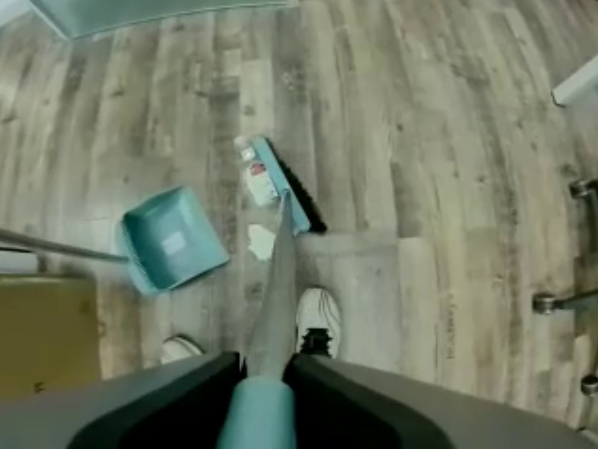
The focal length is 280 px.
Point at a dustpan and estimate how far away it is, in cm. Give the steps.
Position in the image: (168, 236)
Edges: (128, 259), (208, 221)
Span in pixels = √((208 - 128)² + (259 - 221)²) = 89 px
Physical span ≈ 23.1 cm
Depth = focal length × physical span / span in pixels = 280 × 23.1 / 89 = 72.7 cm
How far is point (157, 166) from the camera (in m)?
0.772
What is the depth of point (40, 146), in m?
0.838
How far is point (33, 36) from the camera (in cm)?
95.5
